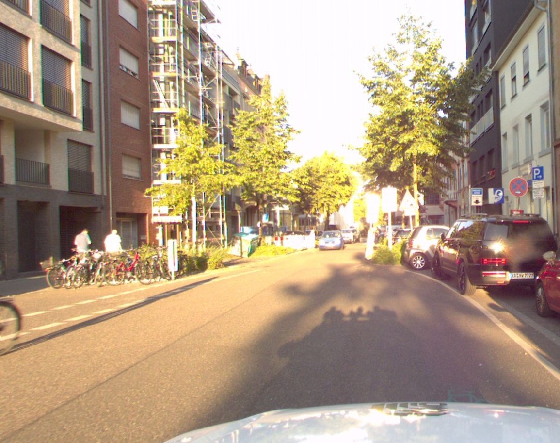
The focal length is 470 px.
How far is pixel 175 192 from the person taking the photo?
2090 centimetres

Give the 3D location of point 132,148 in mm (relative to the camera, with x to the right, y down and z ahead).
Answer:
(-7370, -3799, 28040)

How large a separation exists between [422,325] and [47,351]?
5142mm

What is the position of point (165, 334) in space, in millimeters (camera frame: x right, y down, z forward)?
(-1551, 1633, 7541)

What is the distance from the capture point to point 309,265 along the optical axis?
19571 mm

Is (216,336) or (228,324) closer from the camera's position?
(216,336)

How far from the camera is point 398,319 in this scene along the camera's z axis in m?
7.32

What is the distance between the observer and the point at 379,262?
19.2 meters

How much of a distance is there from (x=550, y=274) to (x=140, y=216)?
25710 millimetres

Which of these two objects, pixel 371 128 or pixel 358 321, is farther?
pixel 371 128

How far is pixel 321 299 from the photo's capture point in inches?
390

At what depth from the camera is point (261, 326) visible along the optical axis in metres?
7.60

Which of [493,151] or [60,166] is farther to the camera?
[493,151]

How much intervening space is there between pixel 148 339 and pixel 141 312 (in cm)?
292

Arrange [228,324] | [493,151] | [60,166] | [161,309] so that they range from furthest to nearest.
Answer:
[493,151], [60,166], [161,309], [228,324]

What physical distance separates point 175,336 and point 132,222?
75.4 ft

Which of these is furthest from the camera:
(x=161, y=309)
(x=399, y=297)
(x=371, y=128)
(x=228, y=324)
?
(x=371, y=128)

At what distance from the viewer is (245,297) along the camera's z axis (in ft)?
36.0

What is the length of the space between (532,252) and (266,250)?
22.8 m

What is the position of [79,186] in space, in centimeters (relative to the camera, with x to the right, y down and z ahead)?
(-842, -154, 2401)

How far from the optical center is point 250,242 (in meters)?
29.0

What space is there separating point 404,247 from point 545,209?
20.3ft

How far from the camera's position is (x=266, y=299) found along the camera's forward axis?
10394 millimetres
